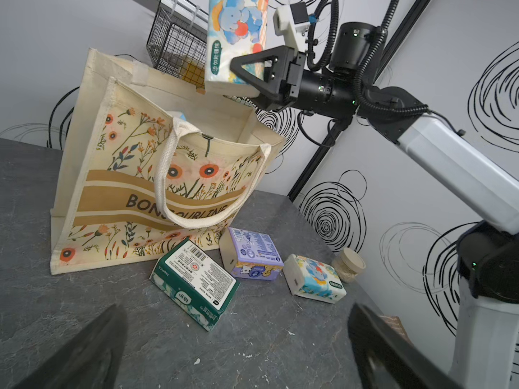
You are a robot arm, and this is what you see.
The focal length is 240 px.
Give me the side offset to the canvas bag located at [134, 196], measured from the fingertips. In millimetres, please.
Left 168 millimetres

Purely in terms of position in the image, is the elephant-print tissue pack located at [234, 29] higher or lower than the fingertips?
Higher

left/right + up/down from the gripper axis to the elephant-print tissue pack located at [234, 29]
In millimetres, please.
Left 6 millimetres and up 108 millimetres

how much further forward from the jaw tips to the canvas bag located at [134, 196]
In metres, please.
0.27 metres

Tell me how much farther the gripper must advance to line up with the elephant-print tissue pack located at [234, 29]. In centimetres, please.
34 centimetres

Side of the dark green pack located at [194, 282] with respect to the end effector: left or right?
Left

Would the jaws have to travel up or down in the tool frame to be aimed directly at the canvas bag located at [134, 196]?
Down

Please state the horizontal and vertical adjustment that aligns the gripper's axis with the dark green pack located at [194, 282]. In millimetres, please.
Left 76 millimetres and down 255 millimetres

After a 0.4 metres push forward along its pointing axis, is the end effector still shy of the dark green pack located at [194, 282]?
Nope

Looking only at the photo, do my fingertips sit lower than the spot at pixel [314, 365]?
Nope

